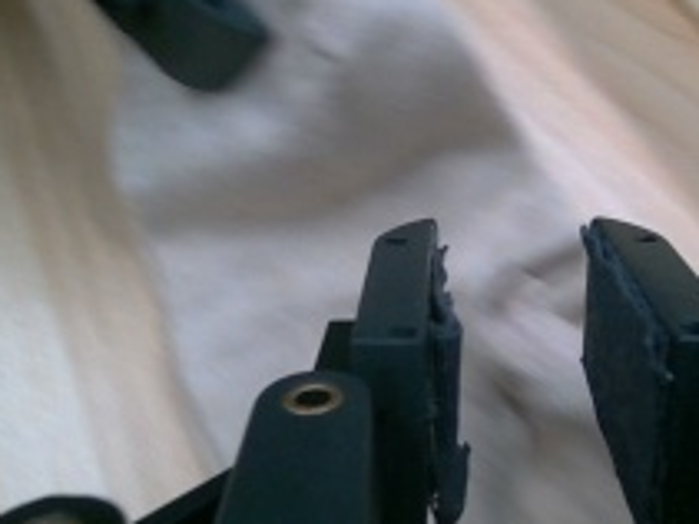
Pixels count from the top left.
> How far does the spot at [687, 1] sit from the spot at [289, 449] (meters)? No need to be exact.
approx 0.19 meters
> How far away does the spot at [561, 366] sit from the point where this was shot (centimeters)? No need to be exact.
13 centimeters from the camera.
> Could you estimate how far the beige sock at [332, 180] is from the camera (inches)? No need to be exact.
Close to 6 inches.
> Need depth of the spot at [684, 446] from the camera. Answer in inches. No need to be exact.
The depth is 3 inches.
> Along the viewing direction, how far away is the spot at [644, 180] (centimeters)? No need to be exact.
17 centimeters.
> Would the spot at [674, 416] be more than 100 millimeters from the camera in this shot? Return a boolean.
false
